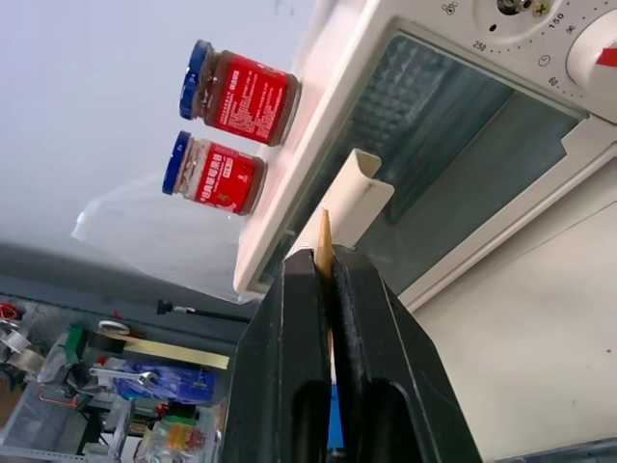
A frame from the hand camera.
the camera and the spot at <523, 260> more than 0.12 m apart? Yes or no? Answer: Yes
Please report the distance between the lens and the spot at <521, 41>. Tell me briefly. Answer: Relative to the camera, the spot at <521, 41> sits at a depth of 0.168 m.
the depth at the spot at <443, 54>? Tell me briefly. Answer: The spot at <443, 54> sits 0.177 m from the camera.
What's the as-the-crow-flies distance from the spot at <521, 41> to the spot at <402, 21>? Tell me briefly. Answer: distance from the spot at <521, 41> to the spot at <402, 21> is roughly 0.055 m
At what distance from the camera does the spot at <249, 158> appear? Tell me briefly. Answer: The z-distance from the camera to the spot at <249, 158> is 0.356 m.
